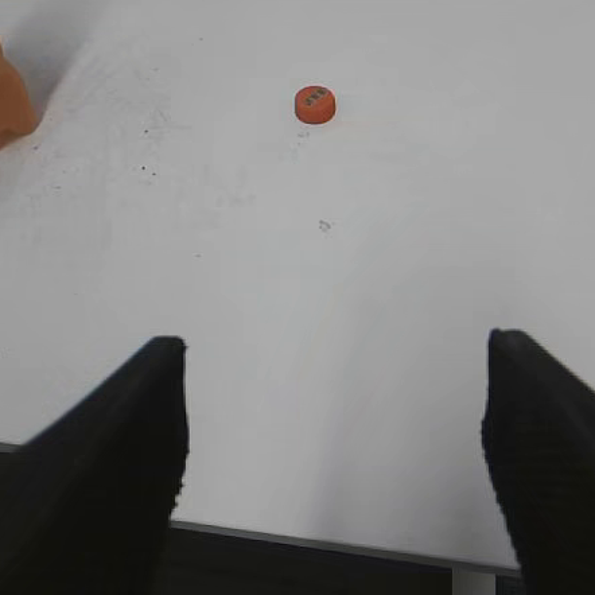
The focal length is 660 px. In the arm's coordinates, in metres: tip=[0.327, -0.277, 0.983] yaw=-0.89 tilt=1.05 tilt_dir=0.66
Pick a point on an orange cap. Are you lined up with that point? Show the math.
Orange cap: at (314, 100)
Where the gripper would land, going straight down: (314, 589)
Error right in the picture ≈ -0.002 m
Error up in the picture ≈ 0.309 m
Picture right, in the arm's axes = (cos(yaw), sin(yaw)) = (cos(-0.89), sin(-0.89)) = (0.629, -0.777)
Picture up, in the arm's axes = (-sin(yaw), cos(yaw)) = (0.777, 0.629)
Move = error right · picture right + error up · picture up = -0.002 · (0.629, -0.777) + 0.309 · (0.777, 0.629) = (0.239, 0.196) m
Target = tip + move = (0.327, -0.277) + (0.239, 0.196) = (0.566, -0.081) m
Length of the move = √(0.239² + 0.196²) = 0.309 m
Lined up (within 0.02 m)? 0.309 ≥ 0.02, so no
